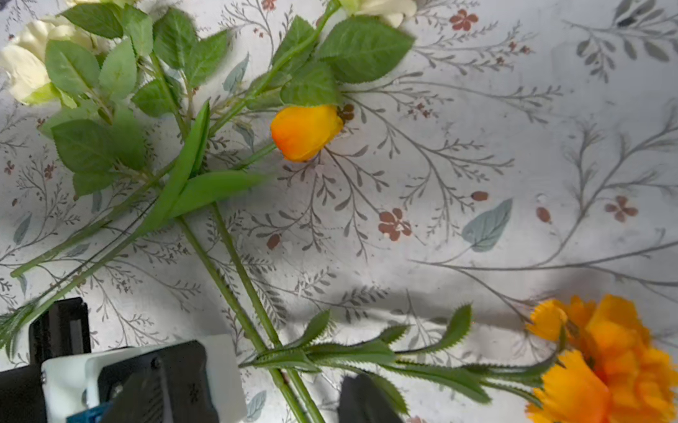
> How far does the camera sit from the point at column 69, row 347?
Approximately 18.7 centimeters.
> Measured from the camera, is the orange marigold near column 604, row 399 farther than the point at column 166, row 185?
No.
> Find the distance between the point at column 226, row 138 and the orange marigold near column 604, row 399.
Approximately 24.5 centimeters.
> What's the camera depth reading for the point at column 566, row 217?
Approximately 25.3 centimeters.
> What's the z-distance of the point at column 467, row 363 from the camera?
Approximately 25.7 centimeters.
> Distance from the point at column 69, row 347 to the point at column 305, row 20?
Approximately 24.7 centimeters.
